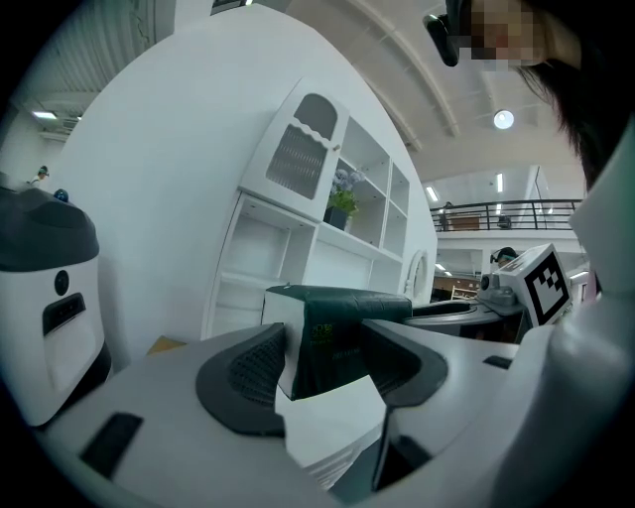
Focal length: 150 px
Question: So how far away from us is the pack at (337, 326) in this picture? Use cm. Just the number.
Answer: 10.2

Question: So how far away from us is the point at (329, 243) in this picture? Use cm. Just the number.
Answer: 84.8

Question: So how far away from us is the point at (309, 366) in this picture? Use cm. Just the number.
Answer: 9.3

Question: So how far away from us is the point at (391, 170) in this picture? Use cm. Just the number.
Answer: 82.4

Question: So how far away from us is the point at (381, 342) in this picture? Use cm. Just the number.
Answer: 8.5

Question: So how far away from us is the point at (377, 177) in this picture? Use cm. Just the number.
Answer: 87.5

